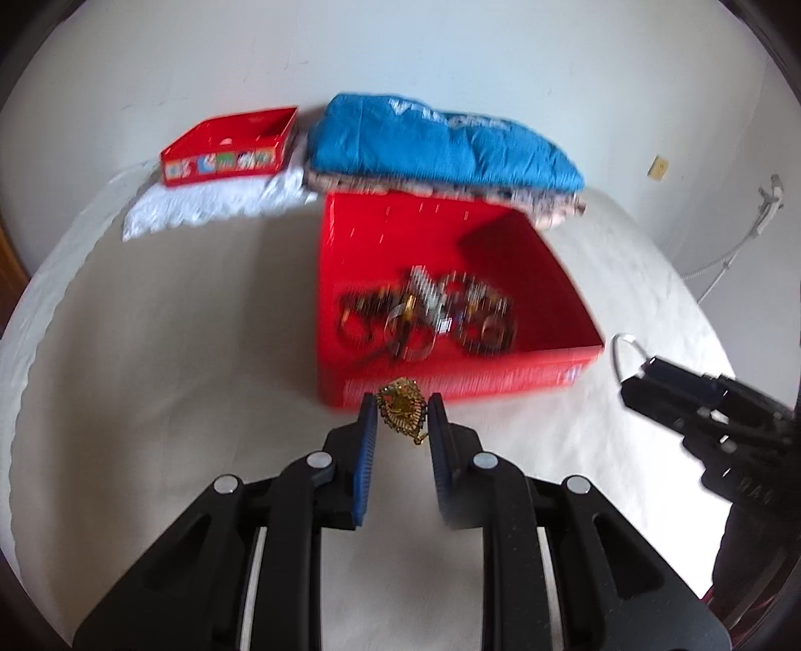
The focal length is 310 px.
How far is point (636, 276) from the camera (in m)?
0.46
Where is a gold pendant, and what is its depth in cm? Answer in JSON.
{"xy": [401, 405], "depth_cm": 12.3}
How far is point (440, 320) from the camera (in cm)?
30.5
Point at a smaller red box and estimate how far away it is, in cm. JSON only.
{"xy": [231, 145], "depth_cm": 36.3}
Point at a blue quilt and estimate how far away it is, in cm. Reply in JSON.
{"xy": [439, 145], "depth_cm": 40.3}
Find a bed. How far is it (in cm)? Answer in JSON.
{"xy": [150, 349], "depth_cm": 23.2}
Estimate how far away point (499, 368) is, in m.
0.22
